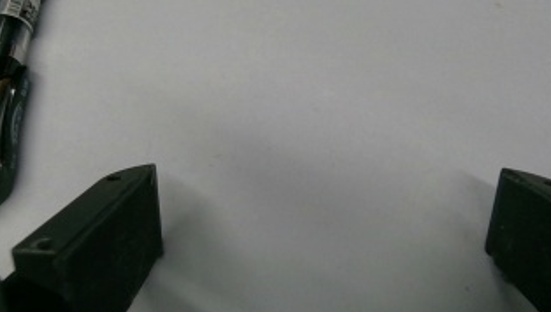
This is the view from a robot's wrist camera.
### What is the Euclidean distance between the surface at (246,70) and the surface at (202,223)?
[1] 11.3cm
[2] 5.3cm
[2] 5.3cm

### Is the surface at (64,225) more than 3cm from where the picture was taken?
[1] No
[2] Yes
[2] Yes

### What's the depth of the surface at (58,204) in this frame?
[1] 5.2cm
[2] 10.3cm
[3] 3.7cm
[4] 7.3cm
[2] 10.3cm

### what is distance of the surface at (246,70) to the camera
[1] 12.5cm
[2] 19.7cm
[1] 12.5cm

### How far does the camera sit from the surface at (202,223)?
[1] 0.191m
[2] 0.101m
[2] 0.101m

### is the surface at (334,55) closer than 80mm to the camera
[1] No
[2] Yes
[1] No

